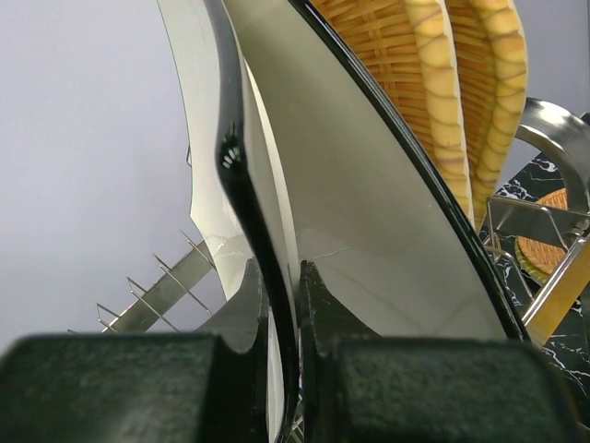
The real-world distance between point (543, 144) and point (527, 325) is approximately 3.0 inches.
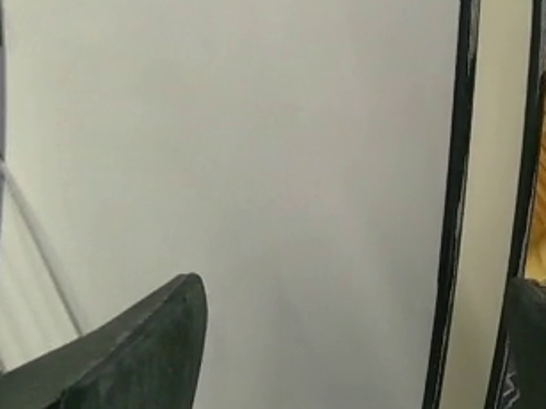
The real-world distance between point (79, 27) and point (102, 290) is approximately 3.8 inches.
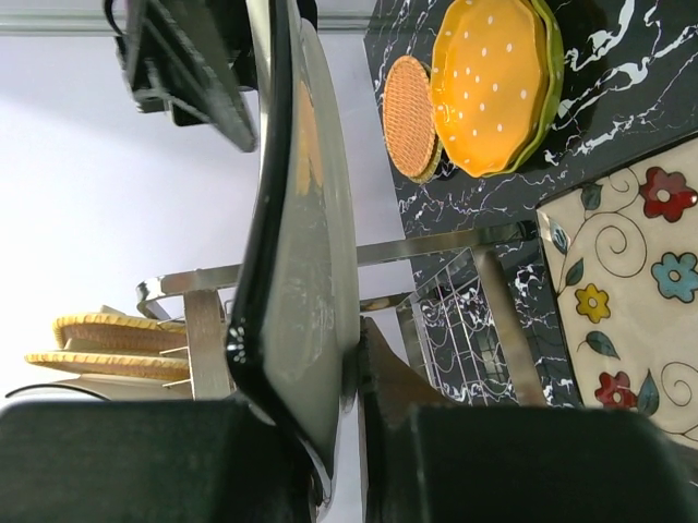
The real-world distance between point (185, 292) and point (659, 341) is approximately 15.3 inches.
